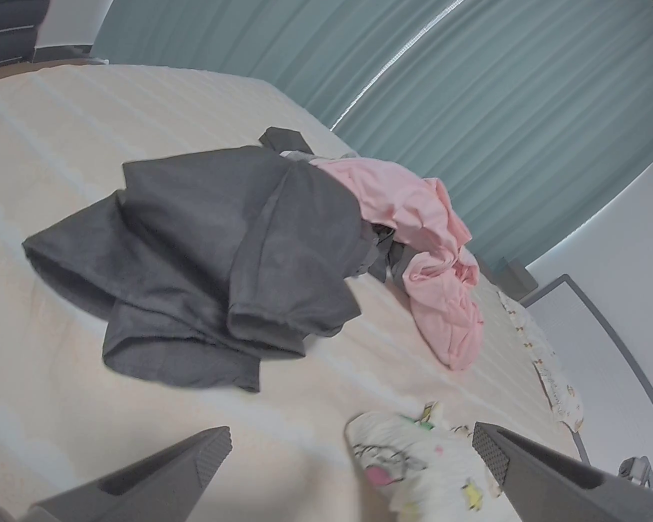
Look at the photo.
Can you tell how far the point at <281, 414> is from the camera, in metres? 0.146 metres
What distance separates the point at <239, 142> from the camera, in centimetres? 40.3 centimetres
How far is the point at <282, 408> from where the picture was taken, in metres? 0.150 metres
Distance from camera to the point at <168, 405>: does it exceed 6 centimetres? yes
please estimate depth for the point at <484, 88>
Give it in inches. 44.1 inches
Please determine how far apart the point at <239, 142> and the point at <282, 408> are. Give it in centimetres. 39.9 centimetres
